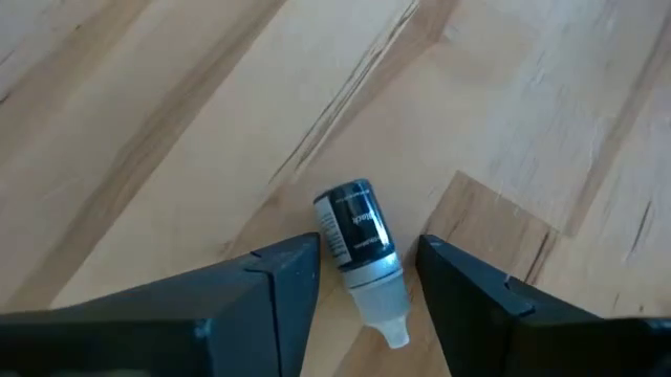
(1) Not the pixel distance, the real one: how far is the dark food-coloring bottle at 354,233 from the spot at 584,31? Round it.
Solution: 11 cm
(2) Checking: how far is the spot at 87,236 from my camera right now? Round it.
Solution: 10 cm
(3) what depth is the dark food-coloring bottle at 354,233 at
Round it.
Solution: 9 cm
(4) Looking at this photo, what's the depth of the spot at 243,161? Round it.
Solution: 11 cm
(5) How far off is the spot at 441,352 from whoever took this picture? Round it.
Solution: 10 cm
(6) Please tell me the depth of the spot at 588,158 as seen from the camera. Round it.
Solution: 11 cm
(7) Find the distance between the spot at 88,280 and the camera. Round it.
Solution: 10 cm
